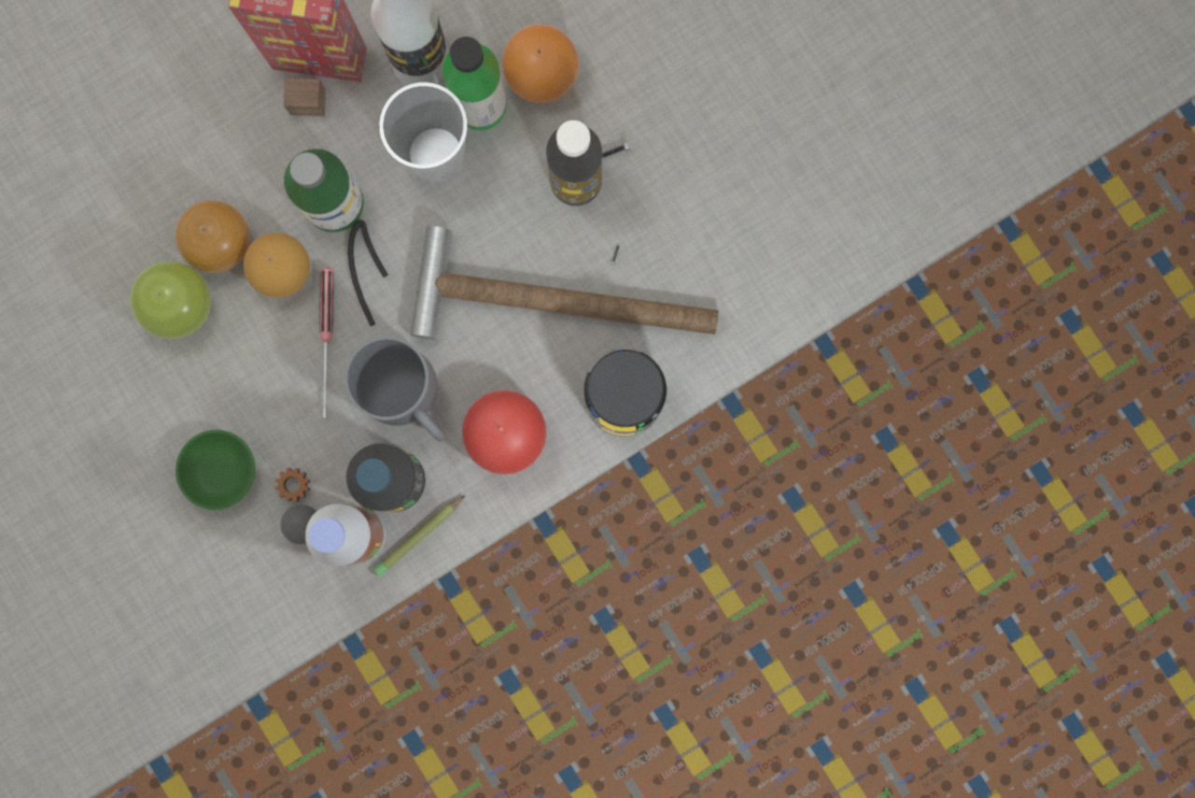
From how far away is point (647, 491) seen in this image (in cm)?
207.5

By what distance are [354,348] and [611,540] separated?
0.698m

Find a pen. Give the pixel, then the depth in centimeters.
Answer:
(417,536), 144.6 centimeters

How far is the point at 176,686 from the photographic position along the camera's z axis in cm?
144.4

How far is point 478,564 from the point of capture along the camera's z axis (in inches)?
81.34

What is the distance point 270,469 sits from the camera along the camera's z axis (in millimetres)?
1463

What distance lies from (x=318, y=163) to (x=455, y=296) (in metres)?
0.198

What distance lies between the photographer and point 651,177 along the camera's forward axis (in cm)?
148.9

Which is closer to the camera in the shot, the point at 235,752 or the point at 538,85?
the point at 538,85

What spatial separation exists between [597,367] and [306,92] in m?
0.411

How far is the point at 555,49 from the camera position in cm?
143.1

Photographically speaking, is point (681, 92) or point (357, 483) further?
point (681, 92)

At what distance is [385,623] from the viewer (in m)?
2.059

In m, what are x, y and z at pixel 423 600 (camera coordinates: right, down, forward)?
(-0.245, 0.283, 2.062)

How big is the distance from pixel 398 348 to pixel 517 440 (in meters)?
0.169

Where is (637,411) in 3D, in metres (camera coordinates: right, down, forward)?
(0.037, 0.012, 1.363)

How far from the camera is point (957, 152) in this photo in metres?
1.492

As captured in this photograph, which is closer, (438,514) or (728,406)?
(438,514)

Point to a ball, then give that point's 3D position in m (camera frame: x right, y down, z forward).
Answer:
[296,522], at (-0.292, 0.120, 1.419)
